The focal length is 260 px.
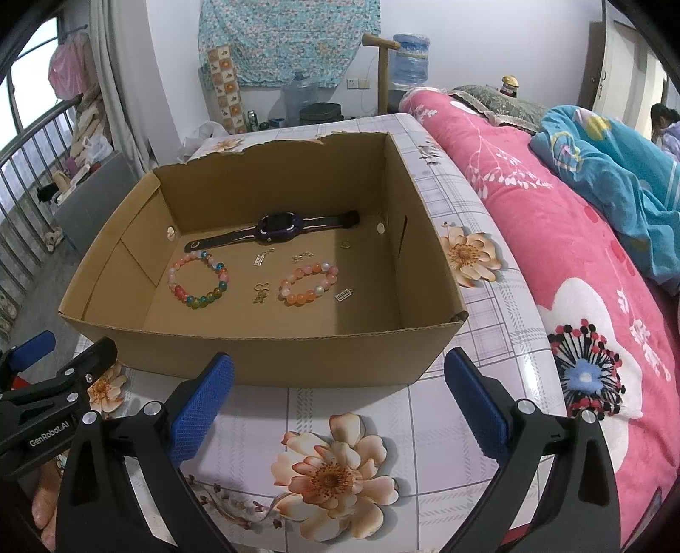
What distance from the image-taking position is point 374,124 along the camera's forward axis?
21.32 inches

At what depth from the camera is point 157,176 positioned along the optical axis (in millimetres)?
258

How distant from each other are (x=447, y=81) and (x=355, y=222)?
1939 mm

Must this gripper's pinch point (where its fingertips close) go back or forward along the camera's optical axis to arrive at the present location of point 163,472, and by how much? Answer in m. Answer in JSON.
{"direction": "back", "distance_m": 0.091}

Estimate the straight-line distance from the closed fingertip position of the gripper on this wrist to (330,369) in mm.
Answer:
28

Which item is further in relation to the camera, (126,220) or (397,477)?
(126,220)

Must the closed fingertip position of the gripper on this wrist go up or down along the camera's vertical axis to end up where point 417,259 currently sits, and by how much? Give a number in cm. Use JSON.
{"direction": "up", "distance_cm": 5.2}

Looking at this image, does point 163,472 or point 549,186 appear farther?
point 549,186

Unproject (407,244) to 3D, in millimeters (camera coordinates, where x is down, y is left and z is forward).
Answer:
(-29, -56, 201)

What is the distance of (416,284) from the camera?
182mm

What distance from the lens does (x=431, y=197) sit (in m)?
0.34

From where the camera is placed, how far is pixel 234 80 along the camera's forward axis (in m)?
1.37

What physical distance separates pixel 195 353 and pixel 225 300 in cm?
13.3

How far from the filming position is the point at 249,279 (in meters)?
0.28

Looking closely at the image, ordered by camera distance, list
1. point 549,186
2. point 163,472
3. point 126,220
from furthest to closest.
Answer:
point 549,186 → point 126,220 → point 163,472

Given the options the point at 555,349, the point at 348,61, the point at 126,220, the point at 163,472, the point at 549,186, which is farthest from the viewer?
the point at 348,61

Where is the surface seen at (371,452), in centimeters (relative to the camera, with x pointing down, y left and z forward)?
(13.1, -2.6, 16.8)

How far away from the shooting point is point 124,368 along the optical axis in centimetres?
21.0

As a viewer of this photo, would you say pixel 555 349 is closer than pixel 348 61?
Yes

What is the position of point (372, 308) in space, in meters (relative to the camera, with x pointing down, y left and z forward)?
(0.026, -0.033, 0.245)

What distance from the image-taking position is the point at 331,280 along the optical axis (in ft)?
0.86

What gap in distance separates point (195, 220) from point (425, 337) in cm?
33.2

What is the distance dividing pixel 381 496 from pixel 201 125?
207.8cm

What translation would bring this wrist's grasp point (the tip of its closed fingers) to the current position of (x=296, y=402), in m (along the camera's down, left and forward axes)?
(0.063, 0.035, 0.068)

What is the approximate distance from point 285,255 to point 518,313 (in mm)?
255

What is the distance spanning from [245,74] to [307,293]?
2093 millimetres

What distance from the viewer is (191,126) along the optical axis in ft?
4.66
